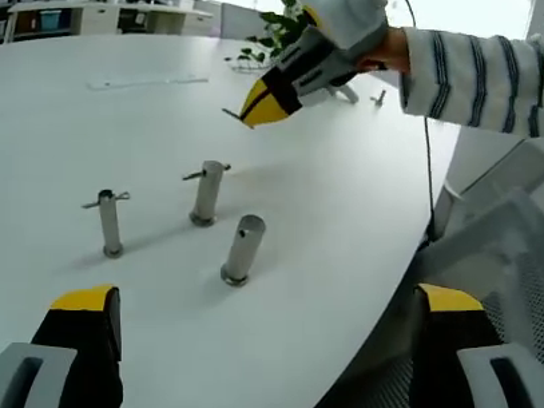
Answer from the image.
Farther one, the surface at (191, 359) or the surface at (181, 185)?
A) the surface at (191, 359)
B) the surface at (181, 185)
B
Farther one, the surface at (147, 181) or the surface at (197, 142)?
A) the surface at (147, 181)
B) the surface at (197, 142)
B
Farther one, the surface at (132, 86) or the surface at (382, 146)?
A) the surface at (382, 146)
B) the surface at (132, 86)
A
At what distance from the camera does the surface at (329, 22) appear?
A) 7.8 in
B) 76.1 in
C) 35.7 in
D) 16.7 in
A
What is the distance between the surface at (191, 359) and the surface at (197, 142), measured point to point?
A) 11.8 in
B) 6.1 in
A
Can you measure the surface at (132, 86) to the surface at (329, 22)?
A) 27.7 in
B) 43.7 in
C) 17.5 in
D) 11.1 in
C
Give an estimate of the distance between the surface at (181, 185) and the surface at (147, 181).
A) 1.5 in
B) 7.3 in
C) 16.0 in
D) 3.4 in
A
